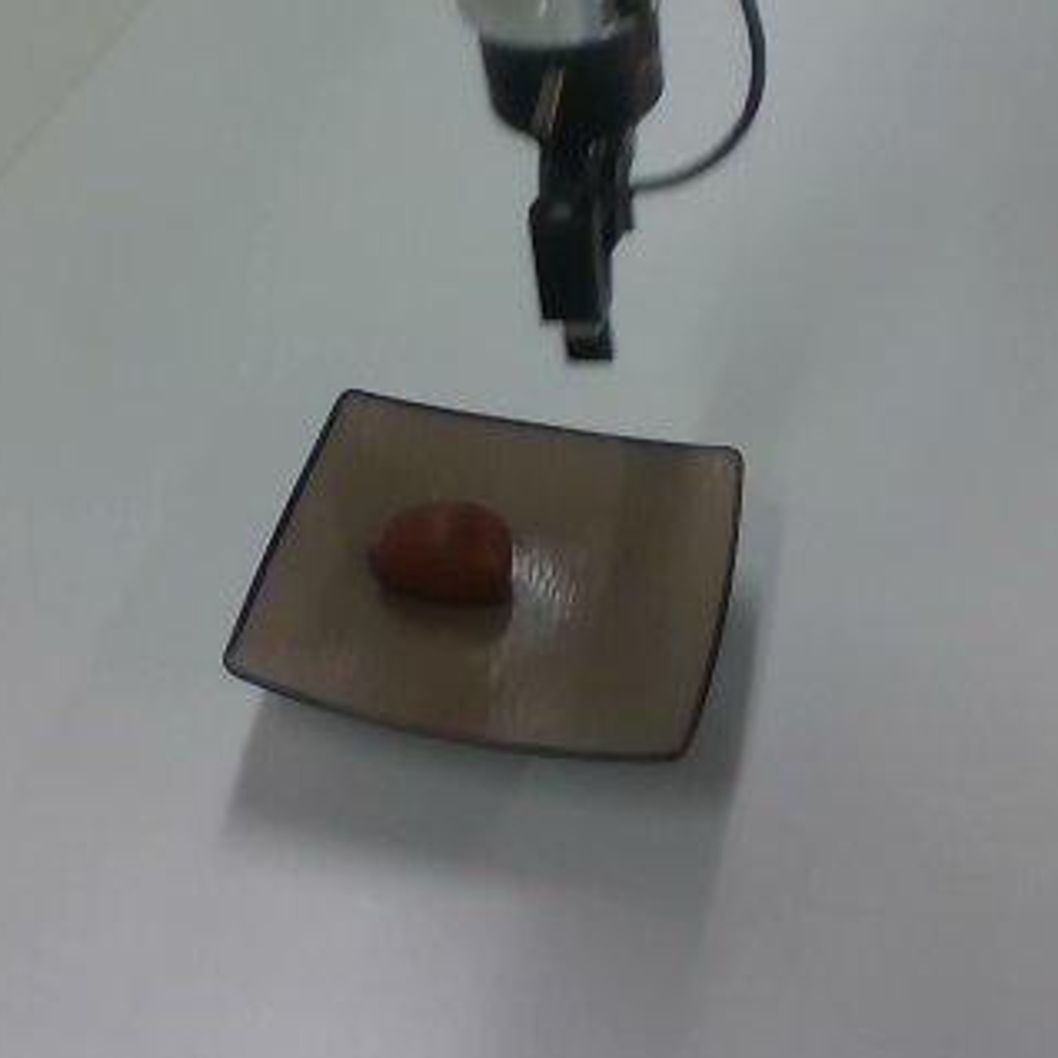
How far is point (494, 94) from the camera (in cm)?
85.4
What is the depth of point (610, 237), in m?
0.869
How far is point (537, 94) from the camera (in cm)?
83.1
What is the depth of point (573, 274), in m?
0.845
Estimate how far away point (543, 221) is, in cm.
83.4
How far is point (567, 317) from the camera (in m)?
0.859
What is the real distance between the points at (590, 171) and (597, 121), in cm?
2.5
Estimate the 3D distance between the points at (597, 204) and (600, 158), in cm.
2.0
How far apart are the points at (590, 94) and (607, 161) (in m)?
0.052
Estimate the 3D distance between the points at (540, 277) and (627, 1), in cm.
12.6
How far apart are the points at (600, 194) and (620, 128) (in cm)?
3.7
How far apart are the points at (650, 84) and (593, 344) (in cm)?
12.1
